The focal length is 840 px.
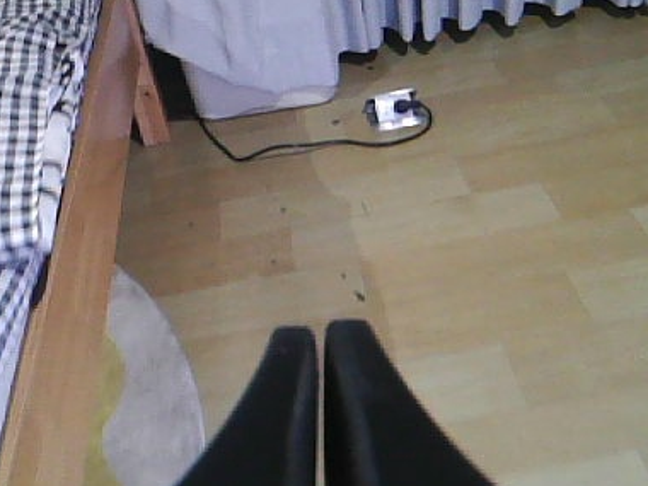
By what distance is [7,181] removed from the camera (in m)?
0.887

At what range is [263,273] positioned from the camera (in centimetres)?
154.5

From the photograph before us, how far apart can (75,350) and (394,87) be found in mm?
1206

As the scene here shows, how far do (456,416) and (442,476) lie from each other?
1.213 metres

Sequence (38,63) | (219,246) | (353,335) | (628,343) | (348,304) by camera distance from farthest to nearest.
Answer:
(219,246) > (348,304) > (628,343) > (38,63) > (353,335)

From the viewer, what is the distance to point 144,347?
1423 mm

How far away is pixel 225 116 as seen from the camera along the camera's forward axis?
1.972 metres

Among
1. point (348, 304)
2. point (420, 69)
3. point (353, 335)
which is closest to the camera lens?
point (353, 335)

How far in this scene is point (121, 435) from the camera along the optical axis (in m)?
1.287

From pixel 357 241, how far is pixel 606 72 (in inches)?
30.81

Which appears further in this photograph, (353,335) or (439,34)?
(439,34)

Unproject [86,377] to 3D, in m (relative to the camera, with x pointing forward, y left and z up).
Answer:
(1.020, 0.281, -0.159)

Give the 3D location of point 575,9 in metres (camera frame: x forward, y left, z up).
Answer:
(2.180, -0.657, 0.610)

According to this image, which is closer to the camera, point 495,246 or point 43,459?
point 43,459

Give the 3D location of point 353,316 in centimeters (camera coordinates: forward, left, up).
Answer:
(143.6, -5.0, -12.2)

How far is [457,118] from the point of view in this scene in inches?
73.36

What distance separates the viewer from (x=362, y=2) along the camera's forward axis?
1.994 meters

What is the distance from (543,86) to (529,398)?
898mm

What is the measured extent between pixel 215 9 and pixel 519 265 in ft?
2.738

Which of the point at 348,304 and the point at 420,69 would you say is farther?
the point at 420,69

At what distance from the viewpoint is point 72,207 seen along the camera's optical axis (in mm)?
1072

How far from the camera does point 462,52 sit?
2.093 metres

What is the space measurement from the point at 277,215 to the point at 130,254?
29.3cm
